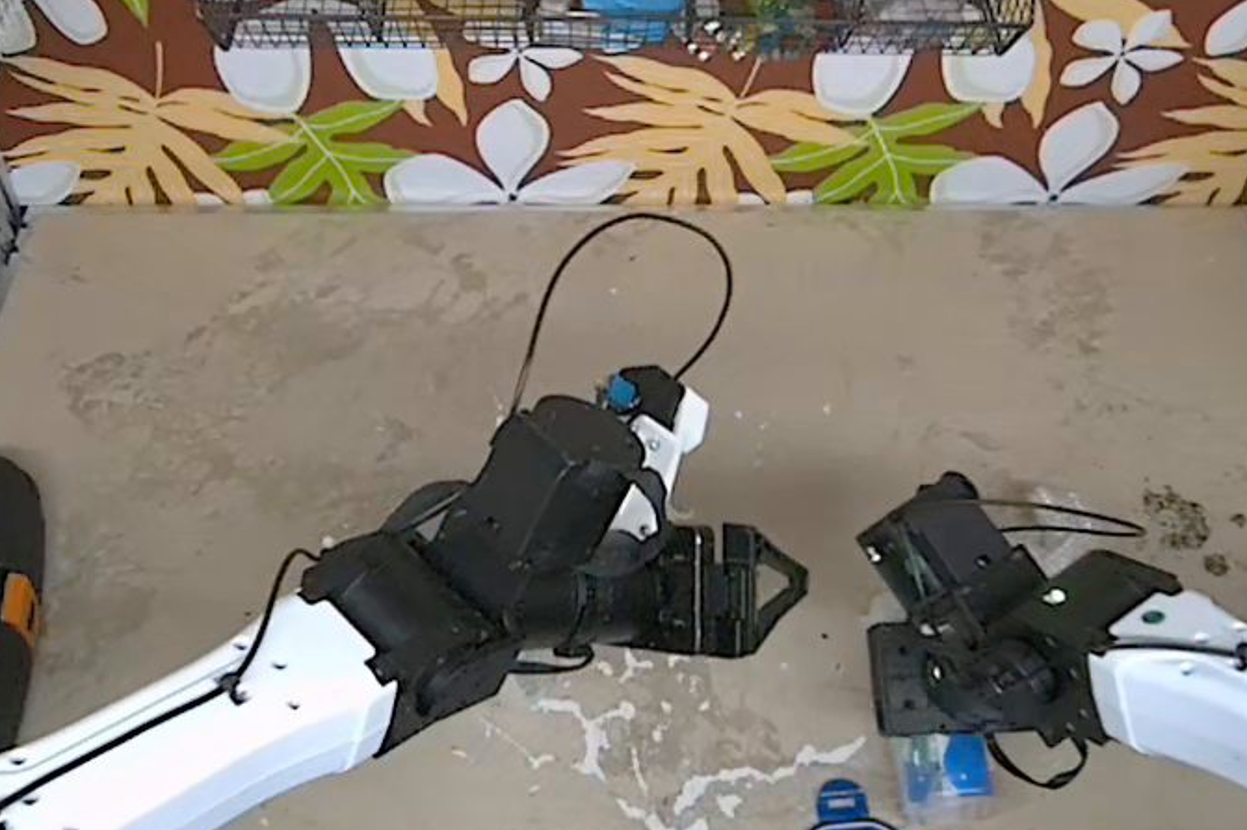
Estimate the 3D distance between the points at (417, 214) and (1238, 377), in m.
0.726
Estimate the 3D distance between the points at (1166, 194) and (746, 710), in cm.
67.0
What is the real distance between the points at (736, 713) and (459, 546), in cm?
39.2
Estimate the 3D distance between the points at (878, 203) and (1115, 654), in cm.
72.4
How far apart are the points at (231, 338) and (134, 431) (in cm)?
11.4
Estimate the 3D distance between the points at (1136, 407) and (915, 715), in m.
0.434
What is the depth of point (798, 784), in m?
0.907
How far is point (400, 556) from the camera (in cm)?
60.2
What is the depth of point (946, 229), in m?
1.233
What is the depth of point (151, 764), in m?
0.487
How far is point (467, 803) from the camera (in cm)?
91.0
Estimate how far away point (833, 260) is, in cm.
121.2
